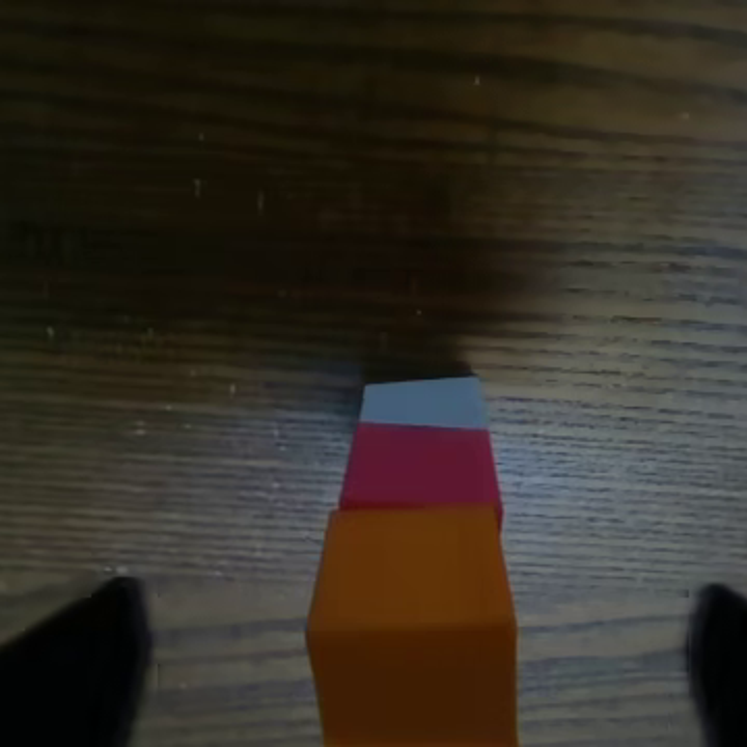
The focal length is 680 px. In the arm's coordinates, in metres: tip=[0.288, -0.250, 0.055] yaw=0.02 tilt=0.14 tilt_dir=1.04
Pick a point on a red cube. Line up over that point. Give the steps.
Red cube: at (422, 467)
Going straight down, the gripper lands at: (410, 624)
Offset right in the image ≈ 0.002 m
Offset up in the image ≈ 0.013 m
Image right, in the arm's axes = (cos(yaw), sin(yaw)) = (cos(0.02), sin(0.02)) = (1.000, 0.020)
Image up, in the arm's axes = (-sin(yaw), cos(yaw)) = (-0.020, 1.000)
Move = offset right × image right + offset up × image up = 0.002 × (1.000, 0.020) + 0.013 × (-0.020, 1.000) = (0.002, 0.013) m
New position = tip + move = (0.288, -0.250) + (0.002, 0.013) = (0.290, -0.237) m
Length of the move = √(0.002² + 0.013²) = 0.013 m
Lined up before the move (within 0.02 m)? 0.013 < 0.02, so yes
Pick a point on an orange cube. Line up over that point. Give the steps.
Orange cube: at (407, 635)
Going straight down, the gripper lands at: (410, 624)
Offset right in the image ≈ 0.000 m
Offset up in the image ≈ 0.009 m
Image right, in the arm's axes = (cos(yaw), sin(yaw)) = (cos(0.02), sin(0.02)) = (1.000, 0.020)
Image up, in the arm's axes = (-sin(yaw), cos(yaw)) = (-0.020, 1.000)
Move = offset right × image right + offset up × image up = 0.000 × (1.000, 0.020) + 0.009 × (-0.020, 1.000) = (0.000, 0.009) m
New position = tip + move = (0.288, -0.250) + (0.000, 0.009) = (0.288, -0.241) m
Length of the move = √(0.000² + 0.009²) = 0.009 m
Lined up before the move (within 0.02 m)? 0.009 < 0.02, so yes
